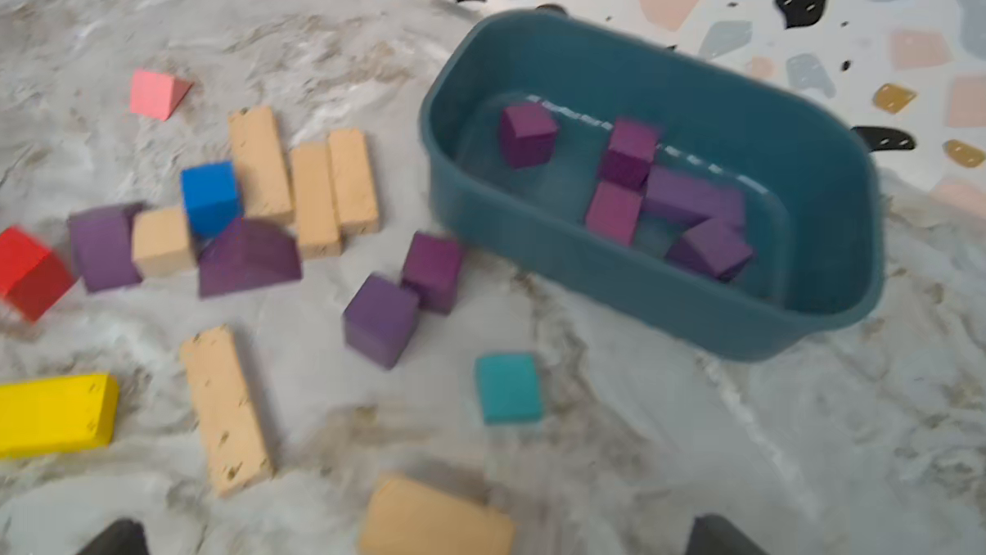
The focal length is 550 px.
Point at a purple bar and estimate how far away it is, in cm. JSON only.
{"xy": [434, 259], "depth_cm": 29.7}
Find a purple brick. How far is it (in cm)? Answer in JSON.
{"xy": [248, 259], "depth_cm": 29.6}
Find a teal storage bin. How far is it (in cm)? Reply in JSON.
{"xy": [745, 133], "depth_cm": 36.2}
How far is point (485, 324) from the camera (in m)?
0.31
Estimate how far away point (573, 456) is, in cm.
27.3
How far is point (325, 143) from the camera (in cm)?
36.1
